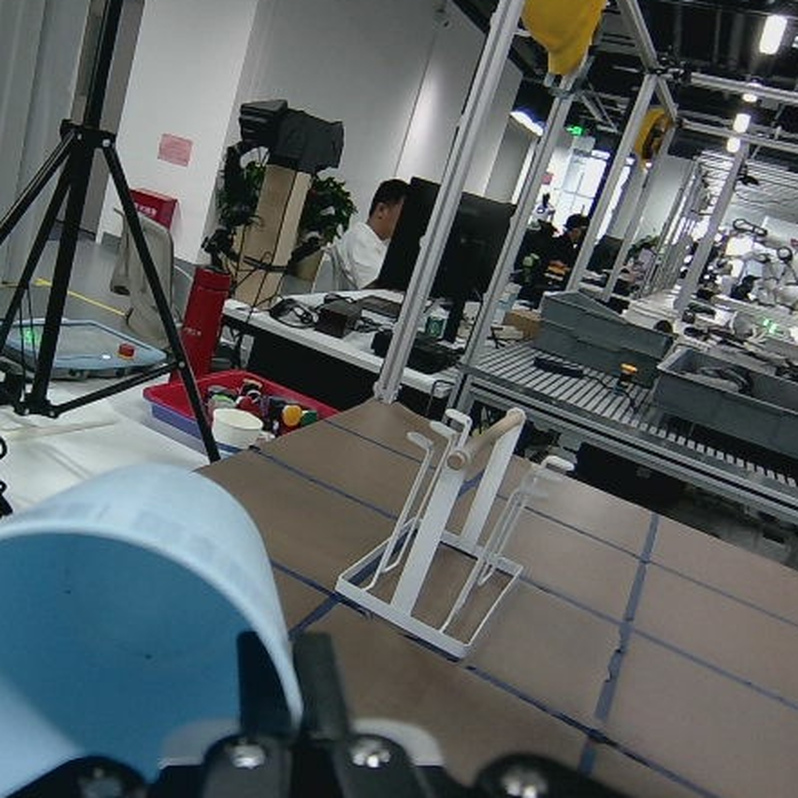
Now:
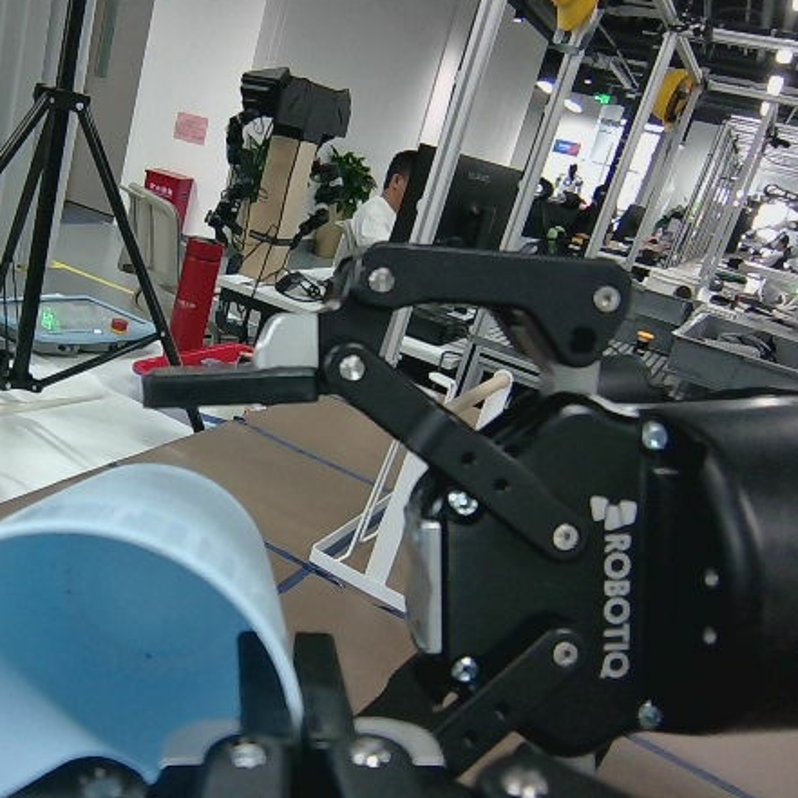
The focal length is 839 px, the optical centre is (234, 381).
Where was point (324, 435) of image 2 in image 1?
[335, 464]
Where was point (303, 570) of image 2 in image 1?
[330, 600]
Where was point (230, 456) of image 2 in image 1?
[247, 485]
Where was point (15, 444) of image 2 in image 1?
[36, 469]
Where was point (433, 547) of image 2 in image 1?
moved
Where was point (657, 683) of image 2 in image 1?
moved
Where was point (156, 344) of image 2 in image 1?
[160, 370]
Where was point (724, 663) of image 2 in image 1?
moved
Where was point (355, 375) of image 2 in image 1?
moved
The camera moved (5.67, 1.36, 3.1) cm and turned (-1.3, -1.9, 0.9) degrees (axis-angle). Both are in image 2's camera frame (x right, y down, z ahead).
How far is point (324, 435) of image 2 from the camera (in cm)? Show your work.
Match in image 1: (335, 464)
Lens distortion: small
With the camera's turn undone = (335, 464) rotated by (1.3, 1.9, -0.9) degrees = (364, 443)
Shift in x = 364 − 324 = 40 px
Pixels from centre = 364 − 234 = 130 px
Depth = (focal length × move right − pixels from centre × move ahead) / shift = (839 × 5.67 − 130 × 3.1) / 40 = (4757.13 − 403) / 40 = 4354.13 / 40 = 108.9 cm
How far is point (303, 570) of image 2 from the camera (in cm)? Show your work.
Match in image 1: (330, 600)
Lens distortion: small
With the camera's turn undone = (330, 600) rotated by (1.3, 1.9, -0.9) degrees = (361, 579)
Shift in x = 361 − 303 = 58 px
Pixels from centre = 361 − 234 = 127 px
Depth = (focal length × move right − pixels from centre × move ahead) / shift = (839 × 5.67 − 127 × 3.1) / 58 = (4757.13 − 393.7) / 58 = 4363.43 / 58 = 75.2 cm
